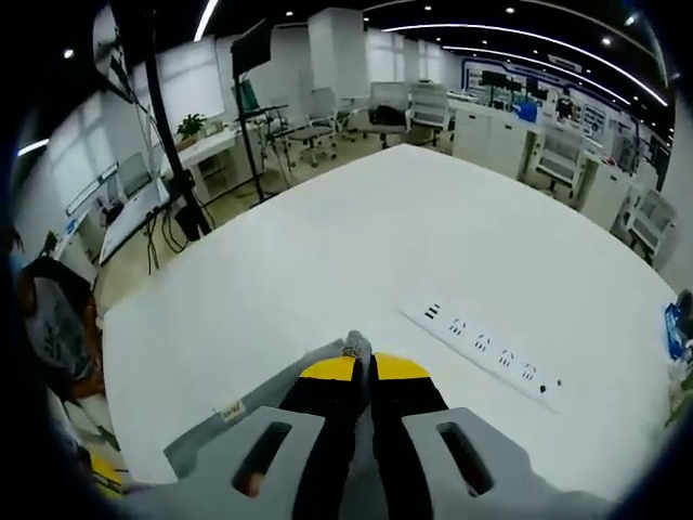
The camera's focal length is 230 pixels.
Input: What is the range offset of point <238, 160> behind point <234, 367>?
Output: 2167 millimetres
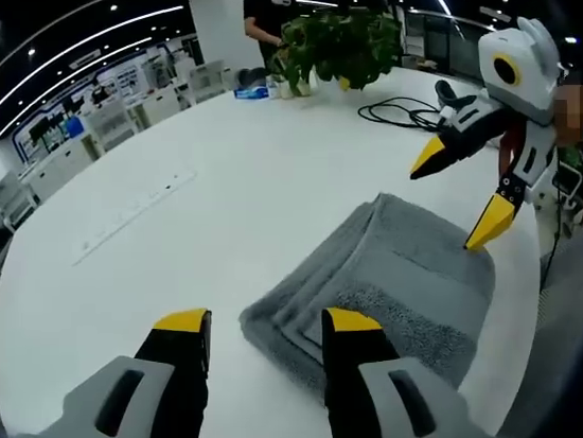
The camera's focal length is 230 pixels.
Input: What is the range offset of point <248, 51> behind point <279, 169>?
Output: 2092 millimetres
